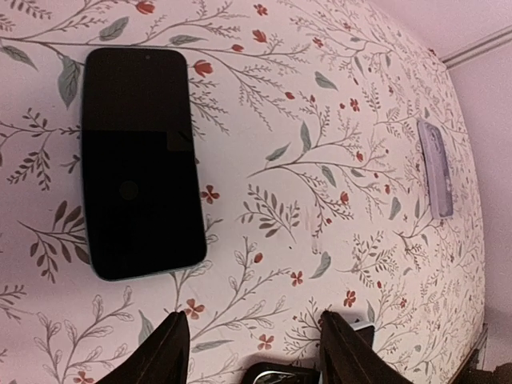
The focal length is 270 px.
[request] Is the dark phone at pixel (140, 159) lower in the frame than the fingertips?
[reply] No.
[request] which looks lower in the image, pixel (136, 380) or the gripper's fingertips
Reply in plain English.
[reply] Pixel (136, 380) is lower in the image.
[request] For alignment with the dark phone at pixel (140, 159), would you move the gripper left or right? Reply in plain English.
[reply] Measured against the claw, the dark phone at pixel (140, 159) lies left.
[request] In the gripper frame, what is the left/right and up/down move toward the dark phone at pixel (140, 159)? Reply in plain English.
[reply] To line the gripper up with the dark phone at pixel (140, 159) in its own frame, it should move 0.067 meters to the left and 0.038 meters up.
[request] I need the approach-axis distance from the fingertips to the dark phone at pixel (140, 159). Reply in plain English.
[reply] The forward distance from the fingertips along the tool axis to the dark phone at pixel (140, 159) is 0.080 meters.
